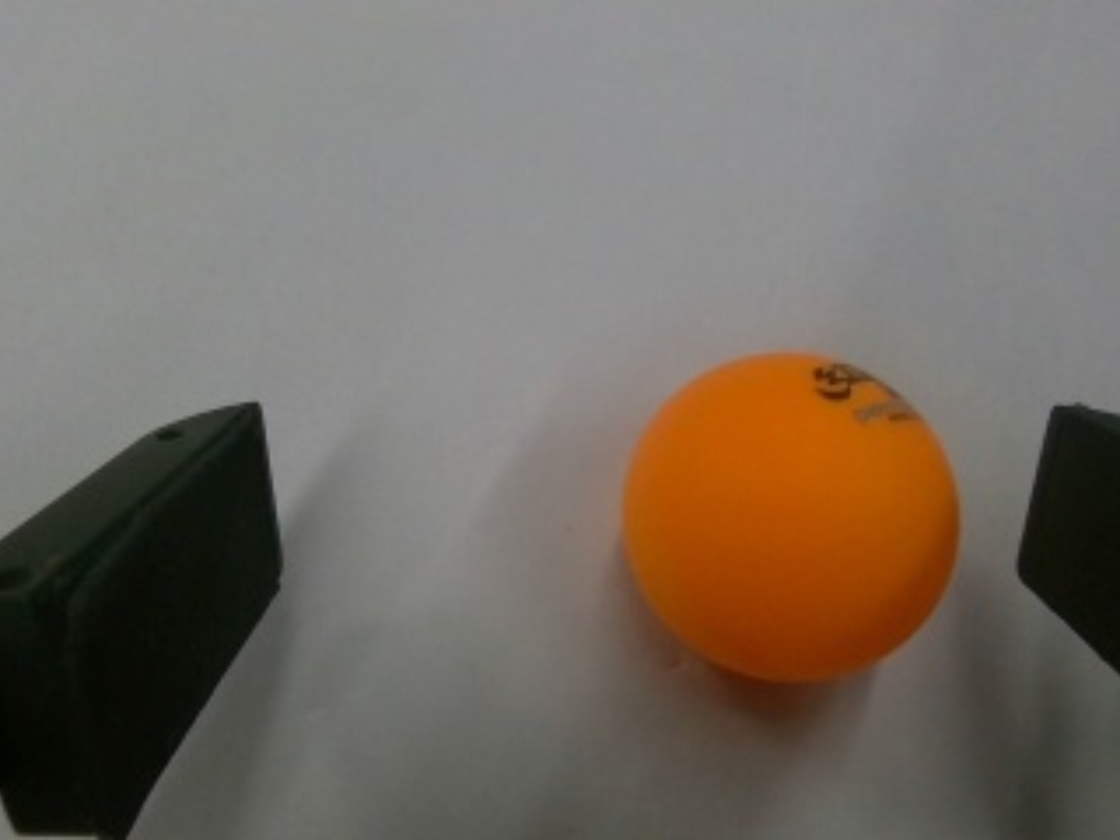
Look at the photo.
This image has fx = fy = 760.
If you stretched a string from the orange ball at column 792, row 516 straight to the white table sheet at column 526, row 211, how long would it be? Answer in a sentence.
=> It's about 7.9 cm.
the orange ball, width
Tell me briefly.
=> Close to 3.7 cm.
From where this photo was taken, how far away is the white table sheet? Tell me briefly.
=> About 13.5 cm.
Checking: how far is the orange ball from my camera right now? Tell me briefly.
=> 8.0 cm or so.
